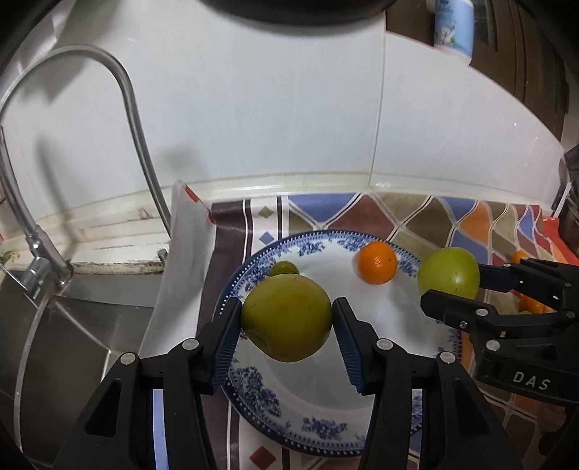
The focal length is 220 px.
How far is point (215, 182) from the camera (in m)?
0.25
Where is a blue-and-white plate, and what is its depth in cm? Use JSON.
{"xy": [318, 428], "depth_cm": 10.8}
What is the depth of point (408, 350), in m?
0.15
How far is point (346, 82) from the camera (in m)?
0.18
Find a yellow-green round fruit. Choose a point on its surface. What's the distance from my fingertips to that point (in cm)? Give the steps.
Where the fingertips would meet: pixel (286, 303), depth: about 13.1 cm
Yellow-green round fruit: pixel (286, 318), depth: about 9.8 cm
Ahead = object depth - fingertip depth = 9.8 - 13.1 = -3.3 cm
Right of the fingertips: about 0.0 cm
Down from the fingertips: about -0.1 cm
Straight-line distance = sqrt(ahead^2 + right^2 + down^2) = sqrt((-3.3)^2 + 0.0^2 + (-0.1)^2) = 3.3 cm
